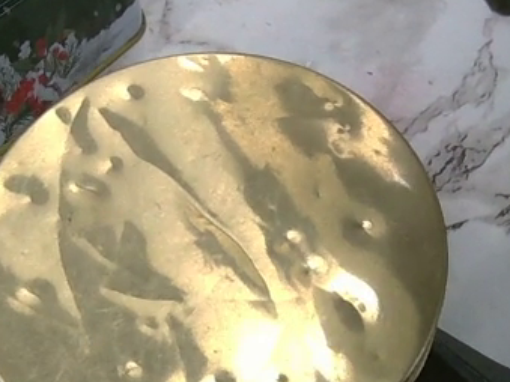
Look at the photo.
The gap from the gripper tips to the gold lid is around 5.6 cm.
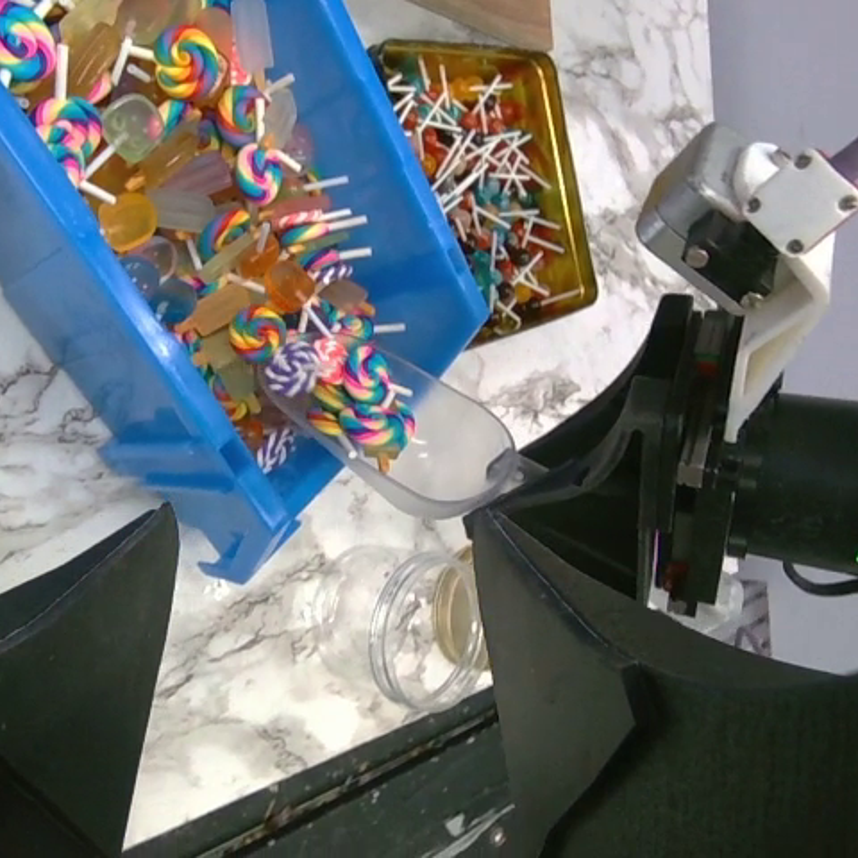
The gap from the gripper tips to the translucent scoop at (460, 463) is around 15.6 cm.
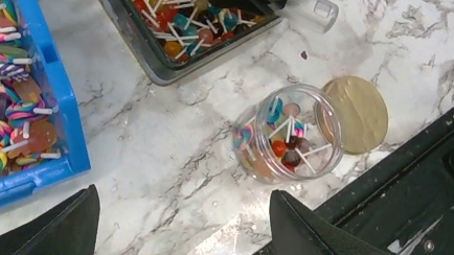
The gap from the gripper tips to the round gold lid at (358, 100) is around 33.9 cm.
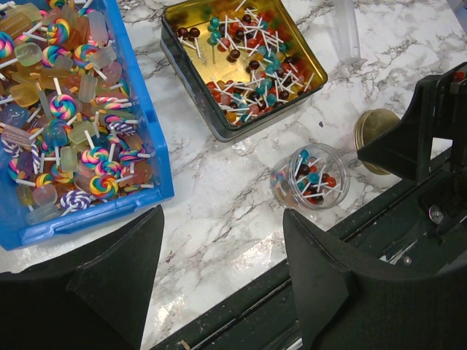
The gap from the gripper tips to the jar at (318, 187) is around 24.1 cm.
